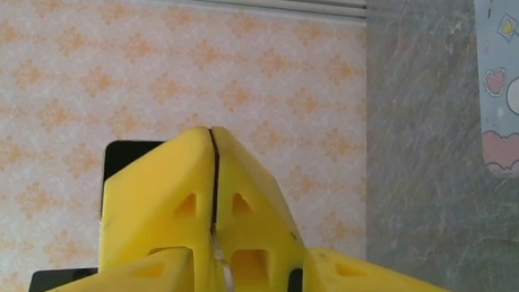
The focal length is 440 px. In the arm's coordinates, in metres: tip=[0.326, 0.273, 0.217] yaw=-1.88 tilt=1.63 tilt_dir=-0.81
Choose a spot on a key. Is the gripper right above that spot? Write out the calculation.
Key: at (227, 278)
Going straight down, the gripper lands at: (250, 268)
Gap right in the picture ≈ -0.005 m
Gap up in the picture ≈ 0.005 m (measured in the arm's xy plane; from this camera angle, the point appears below the landing spot)
Picture right, in the arm's axes = (cos(yaw), sin(yaw)) = (cos(-1.88), sin(-1.88)) = (-0.304, -0.953)
Picture up, in the arm's axes = (-sin(yaw), cos(yaw)) = (0.953, -0.304)
Move = gap right × picture right + gap up × picture up = -0.005 × (-0.304, -0.953) + 0.005 × (0.953, -0.304) = (0.006, 0.003) m
New position = tip + move = (0.326, 0.273) + (0.006, 0.003) = (0.332, 0.276) m
Length of the move = √(0.006² + 0.003²) = 0.007 m
Lined up (within 0.02 m)? 0.007 < 0.02, so yes
